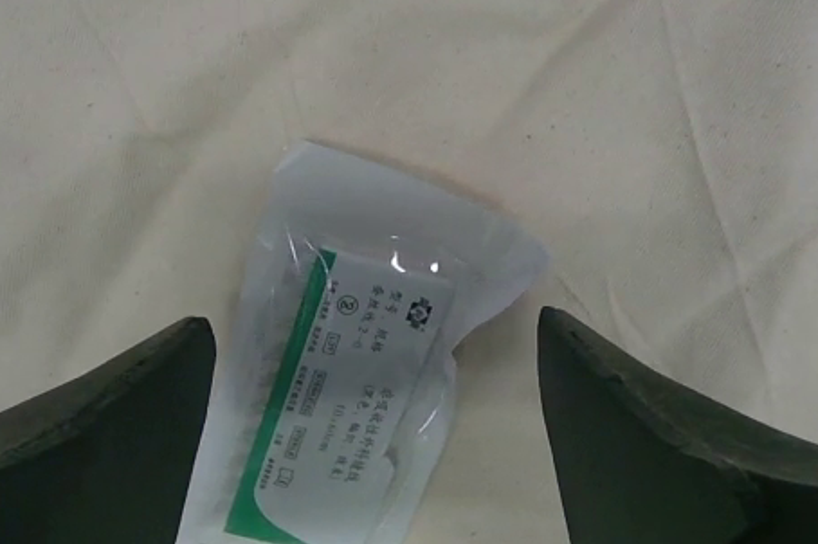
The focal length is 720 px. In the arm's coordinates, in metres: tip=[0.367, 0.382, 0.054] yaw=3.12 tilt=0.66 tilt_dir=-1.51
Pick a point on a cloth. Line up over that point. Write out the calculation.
Cloth: at (669, 27)
Spot straight below the gripper: (380, 304)
Offset right in the picture ≈ 0.061 m
Offset up in the picture ≈ 0.061 m
Picture right, in the arm's axes = (cos(yaw), sin(yaw)) = (cos(3.12), sin(3.12)) = (-1.000, 0.022)
Picture up, in the arm's axes = (-sin(yaw), cos(yaw)) = (-0.022, -1.000)
Move = offset right · picture right + offset up · picture up = 0.061 · (-1.000, 0.022) + 0.061 · (-0.022, -1.000) = (-0.062, -0.060) m
Goal = tip + move = (0.367, 0.382) + (-0.062, -0.060) = (0.305, 0.322) m
Distance to move = √((-0.062)² + (-0.060)²) = 0.086 m
Already lined up (within 0.02 m)? 0.086 ≥ 0.02, so no
